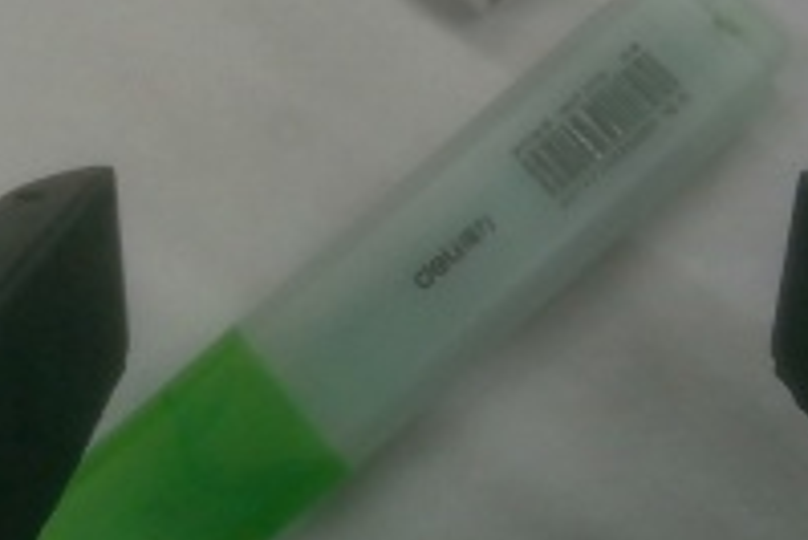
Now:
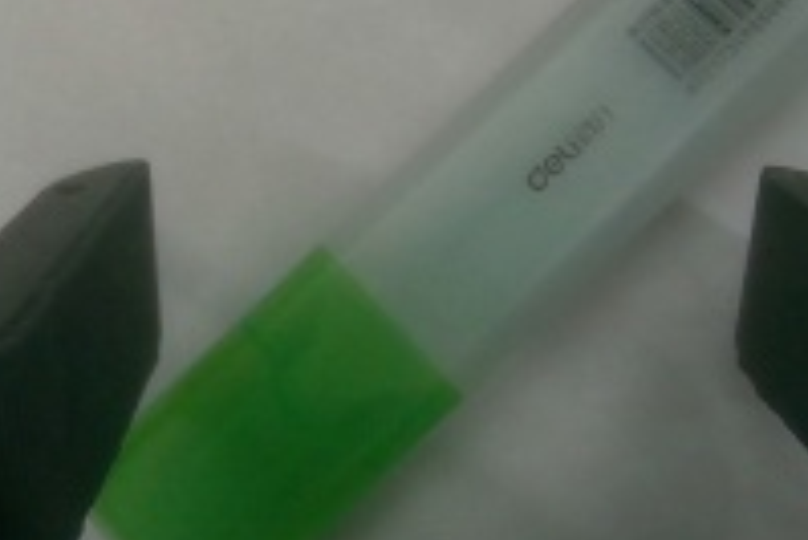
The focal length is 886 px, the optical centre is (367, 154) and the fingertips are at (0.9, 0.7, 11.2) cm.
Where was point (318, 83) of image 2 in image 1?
[252, 177]
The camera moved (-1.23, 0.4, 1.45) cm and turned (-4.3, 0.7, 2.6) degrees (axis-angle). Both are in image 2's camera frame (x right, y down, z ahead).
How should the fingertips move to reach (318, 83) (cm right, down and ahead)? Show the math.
Match in image 1: (252, 177)
Lens distortion: small
Corrected for the turn = (252, 177) rotated by (4.3, -0.7, -2.6) degrees = (241, 116)
Shift in x = 241 − 318 = -77 px
Pixels from centre = 241 − 367 = -126 px
Depth = (focal length × move right − pixels from centre × move ahead) / shift = (886 × (-1.23) − (-126) × 1.45) / (-77) = (-1089.78 − (-182.7)) / (-77) = -907.08 / (-77) = 11.8 cm
Right of the camera = (x − centre x) × depth / focal length = (318 − 367) × 11.8 / 886 = -0.7 cm
Down from the camera = (y − centre y) × depth / focal length = (83 − 154) × 11.8 / 886 = -0.9 cm
Offset = (right, down, depth) − fingertips = (-0.7, -0.9, 11.8) − (0.9, 0.7, 11.2) = (-1.6, -1.6, 0.6) cm
Between the fingers? maybe
